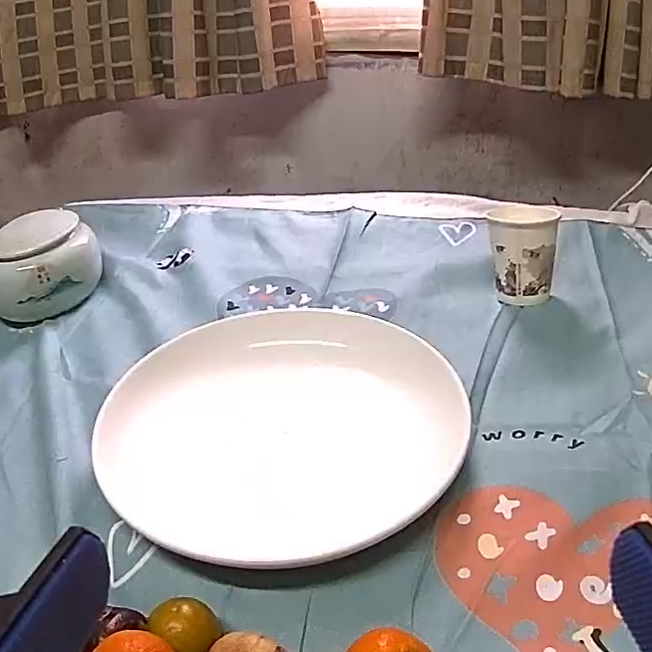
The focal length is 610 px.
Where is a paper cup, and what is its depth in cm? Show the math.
Pixel: (520, 229)
Edges: (491, 255), (554, 255)
Apparent size = 554 - 491 = 63 px
Real size: about 5.9 cm
Distance = focal length * real size / apparent size = 610 * 5.9 / 63 = 57.1 cm
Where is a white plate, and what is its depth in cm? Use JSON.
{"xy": [266, 442], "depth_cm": 42.1}
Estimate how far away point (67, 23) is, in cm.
105.0
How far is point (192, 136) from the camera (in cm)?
121.4
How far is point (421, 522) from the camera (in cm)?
36.5
